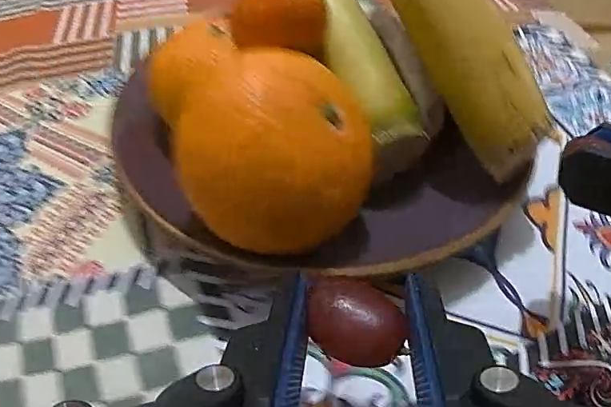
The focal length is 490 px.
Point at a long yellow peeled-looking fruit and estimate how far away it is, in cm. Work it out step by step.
Location: (472, 58)
Opposite edges: (425, 67), (505, 23)
Size in the image = √((505 - 425)² + (67 - 23)²) = 91 px
Real size ≈ 3.6 cm
Distance = focal length × real size / size in the image = 490 × 3.6 / 91 = 19.4 cm
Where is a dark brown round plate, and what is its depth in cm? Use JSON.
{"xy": [445, 203], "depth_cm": 20.0}
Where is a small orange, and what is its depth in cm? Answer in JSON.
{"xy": [281, 8], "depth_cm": 16.5}
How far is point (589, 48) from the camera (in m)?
0.80
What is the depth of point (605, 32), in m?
0.87
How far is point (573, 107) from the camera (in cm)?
29.3
